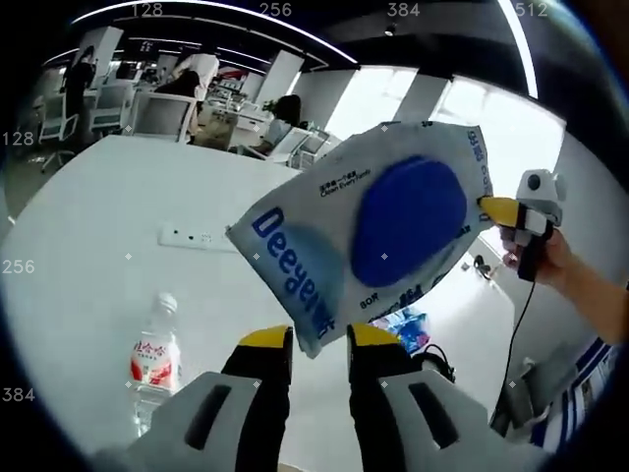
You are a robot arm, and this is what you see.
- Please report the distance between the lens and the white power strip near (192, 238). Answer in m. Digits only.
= 0.324
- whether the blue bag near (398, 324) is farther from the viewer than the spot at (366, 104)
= no
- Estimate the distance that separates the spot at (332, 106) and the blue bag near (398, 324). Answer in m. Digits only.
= 4.772
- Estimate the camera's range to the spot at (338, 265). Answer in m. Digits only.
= 0.111
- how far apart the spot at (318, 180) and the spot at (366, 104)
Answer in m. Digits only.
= 4.081
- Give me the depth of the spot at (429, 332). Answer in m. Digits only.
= 0.397
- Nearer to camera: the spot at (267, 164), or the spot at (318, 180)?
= spot at (318, 180)
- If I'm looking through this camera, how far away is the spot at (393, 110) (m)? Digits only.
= 2.778
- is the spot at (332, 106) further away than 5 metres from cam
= no
